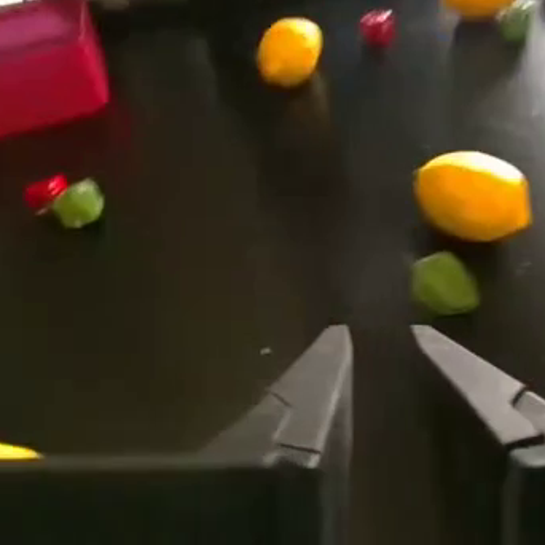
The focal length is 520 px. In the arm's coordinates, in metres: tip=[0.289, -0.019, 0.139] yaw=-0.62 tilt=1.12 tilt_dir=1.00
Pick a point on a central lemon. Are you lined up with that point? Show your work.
Central lemon: at (472, 193)
Spot straight below the gripper: (400, 541)
Gap right in the image ≈ 0.056 m
Gap up in the image ≈ 0.170 m
Image right, in the arm's axes = (cos(yaw), sin(yaw)) = (cos(-0.62), sin(-0.62)) = (0.814, -0.581)
Image up, in the arm's axes = (-sin(yaw), cos(yaw)) = (0.581, 0.814)
Move = gap right × image right + gap up × image up = 0.056 × (0.814, -0.581) + 0.170 × (0.581, 0.814) = (0.144, 0.106) m
Goal = tip + move = (0.289, -0.019) + (0.144, 0.106) = (0.433, 0.087) m
Distance to move = √(0.144² + 0.106²) = 0.179 m
Lined up (within 0.02 m)? 0.179 ≥ 0.02, so no
